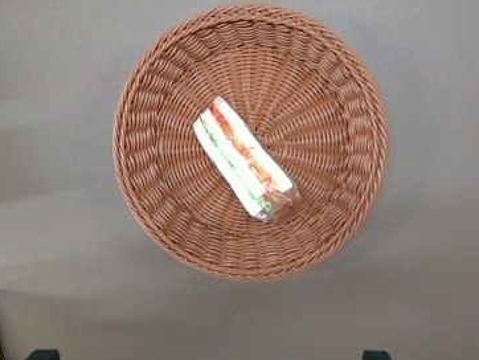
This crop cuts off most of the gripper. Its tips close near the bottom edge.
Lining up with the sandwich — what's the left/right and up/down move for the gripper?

Right: 5 mm and up: 30 mm.

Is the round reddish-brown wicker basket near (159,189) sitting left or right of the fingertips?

Left.

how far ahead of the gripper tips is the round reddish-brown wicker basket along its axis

Roughly 435 mm.

